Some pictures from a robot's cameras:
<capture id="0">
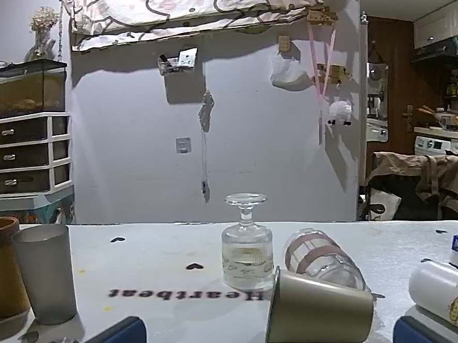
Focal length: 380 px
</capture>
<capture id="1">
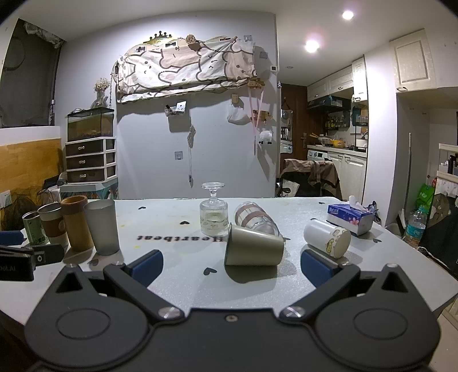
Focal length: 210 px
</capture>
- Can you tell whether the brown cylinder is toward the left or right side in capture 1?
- left
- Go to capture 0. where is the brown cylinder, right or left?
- left
